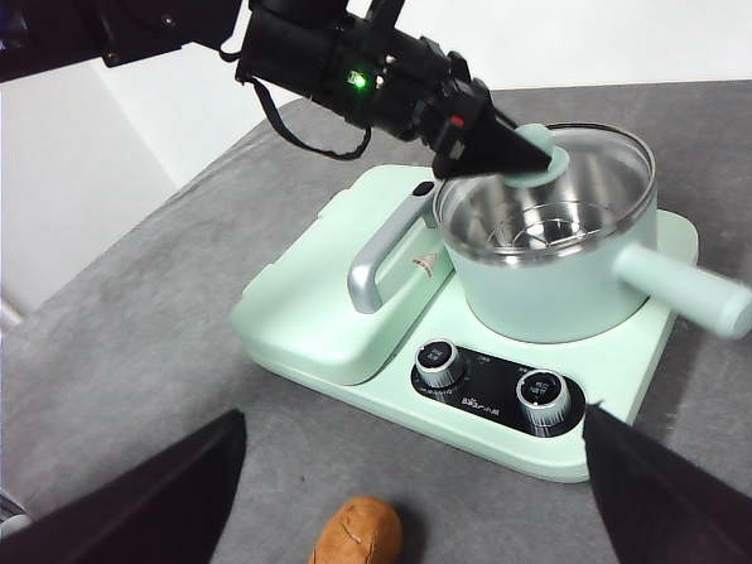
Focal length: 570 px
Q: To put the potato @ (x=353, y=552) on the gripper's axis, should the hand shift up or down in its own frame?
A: down
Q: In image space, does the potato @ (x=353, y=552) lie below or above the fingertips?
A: Below.
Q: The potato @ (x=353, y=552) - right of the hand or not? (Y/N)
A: N.
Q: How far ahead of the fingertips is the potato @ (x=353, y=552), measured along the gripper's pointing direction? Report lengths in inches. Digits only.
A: 6.9
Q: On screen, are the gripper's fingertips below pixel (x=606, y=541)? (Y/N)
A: N.
